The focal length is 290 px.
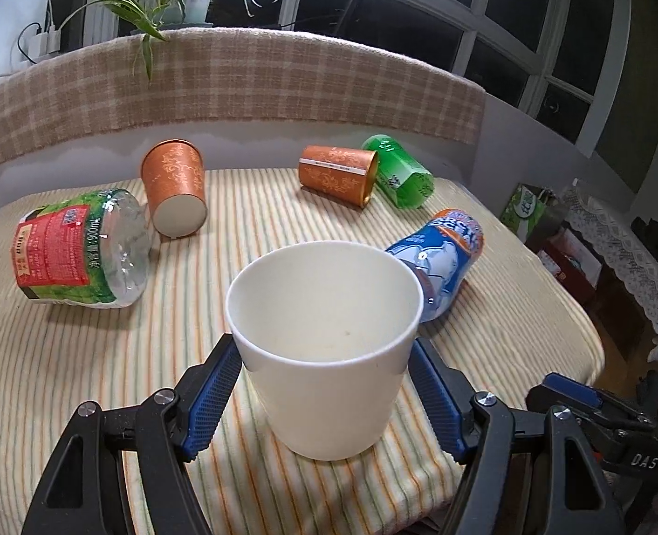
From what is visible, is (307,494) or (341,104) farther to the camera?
(341,104)

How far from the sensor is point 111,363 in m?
0.146

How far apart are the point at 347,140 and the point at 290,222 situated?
220 mm

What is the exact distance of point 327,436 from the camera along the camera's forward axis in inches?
4.19

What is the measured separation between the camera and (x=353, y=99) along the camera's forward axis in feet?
1.254

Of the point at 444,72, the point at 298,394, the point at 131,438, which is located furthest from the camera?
the point at 444,72

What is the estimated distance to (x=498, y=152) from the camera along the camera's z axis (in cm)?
56.8

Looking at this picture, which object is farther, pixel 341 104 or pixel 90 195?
pixel 341 104

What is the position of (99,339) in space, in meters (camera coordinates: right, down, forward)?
(-0.166, 0.053, 0.154)

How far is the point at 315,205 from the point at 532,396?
11.36 inches

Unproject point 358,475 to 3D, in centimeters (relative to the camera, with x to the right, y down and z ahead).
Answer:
(1.8, 12.2, 13.6)

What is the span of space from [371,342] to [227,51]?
1.215 ft

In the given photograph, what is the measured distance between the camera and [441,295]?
191 mm

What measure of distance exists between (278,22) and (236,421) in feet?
3.984

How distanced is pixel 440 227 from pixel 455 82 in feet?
1.183

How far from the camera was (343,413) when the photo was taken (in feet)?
0.308

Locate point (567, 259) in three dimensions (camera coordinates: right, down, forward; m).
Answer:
(0.593, -0.019, 0.531)

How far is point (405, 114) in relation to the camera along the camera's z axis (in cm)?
42.7

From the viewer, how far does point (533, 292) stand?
30.3 cm

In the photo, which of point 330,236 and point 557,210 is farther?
point 557,210

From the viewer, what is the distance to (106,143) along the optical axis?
28.5 centimetres

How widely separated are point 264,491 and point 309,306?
109mm

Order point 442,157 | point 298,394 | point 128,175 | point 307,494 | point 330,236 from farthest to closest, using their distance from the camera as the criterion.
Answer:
1. point 442,157
2. point 128,175
3. point 330,236
4. point 307,494
5. point 298,394
